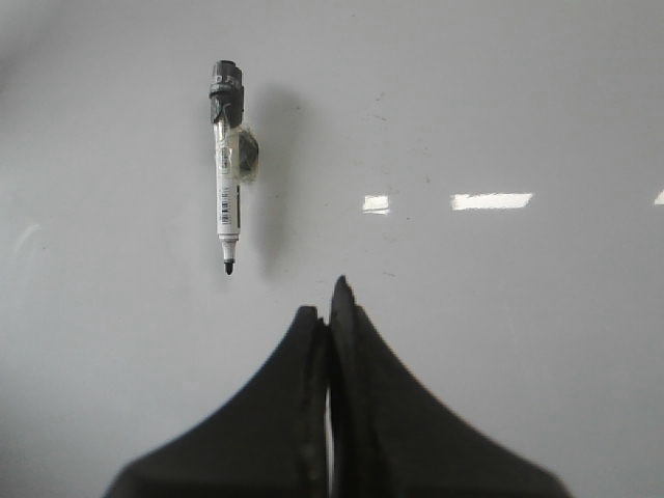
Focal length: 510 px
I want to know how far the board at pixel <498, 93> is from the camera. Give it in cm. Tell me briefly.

Around 35.6cm.

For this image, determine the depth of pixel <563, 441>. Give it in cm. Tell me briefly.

It's roughly 34.7cm from the lens.

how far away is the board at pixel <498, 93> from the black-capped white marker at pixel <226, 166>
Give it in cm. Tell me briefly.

Around 19.3cm.

